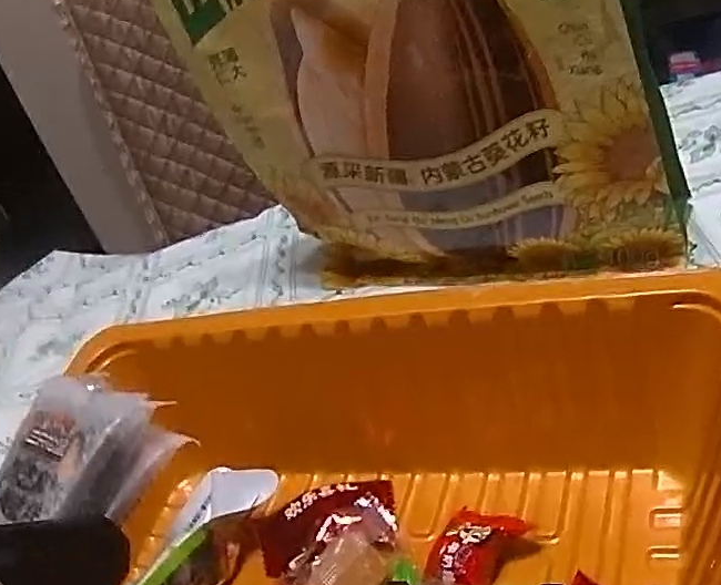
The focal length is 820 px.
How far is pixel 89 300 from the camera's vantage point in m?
0.535

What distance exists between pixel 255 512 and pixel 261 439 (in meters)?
0.043

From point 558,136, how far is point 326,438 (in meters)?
0.153

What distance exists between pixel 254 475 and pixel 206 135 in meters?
0.864

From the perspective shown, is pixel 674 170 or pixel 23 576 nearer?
pixel 23 576

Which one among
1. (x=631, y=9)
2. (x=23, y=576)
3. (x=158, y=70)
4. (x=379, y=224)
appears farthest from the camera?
(x=158, y=70)

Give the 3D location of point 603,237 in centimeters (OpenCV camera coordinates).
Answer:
(10.8, -2.6, 36.0)

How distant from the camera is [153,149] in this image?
1105 millimetres

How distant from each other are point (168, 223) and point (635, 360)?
97.4cm

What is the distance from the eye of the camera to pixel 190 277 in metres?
0.508

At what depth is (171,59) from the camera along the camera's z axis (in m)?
1.056

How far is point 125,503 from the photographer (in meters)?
0.183

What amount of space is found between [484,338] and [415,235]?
0.126 metres

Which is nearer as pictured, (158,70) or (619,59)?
(619,59)

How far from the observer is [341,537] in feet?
0.897

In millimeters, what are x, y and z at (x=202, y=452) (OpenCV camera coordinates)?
(-69, 68, 352)

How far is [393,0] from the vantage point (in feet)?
1.011

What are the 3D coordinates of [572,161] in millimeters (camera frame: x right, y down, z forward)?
(87, -56, 336)

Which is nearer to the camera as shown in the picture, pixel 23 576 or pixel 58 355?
pixel 23 576

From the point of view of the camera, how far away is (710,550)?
197 mm

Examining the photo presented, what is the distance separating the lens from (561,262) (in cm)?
38.0

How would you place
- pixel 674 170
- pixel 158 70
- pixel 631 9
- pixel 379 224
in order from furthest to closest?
pixel 158 70 > pixel 379 224 > pixel 674 170 > pixel 631 9

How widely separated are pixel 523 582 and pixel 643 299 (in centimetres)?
10.0
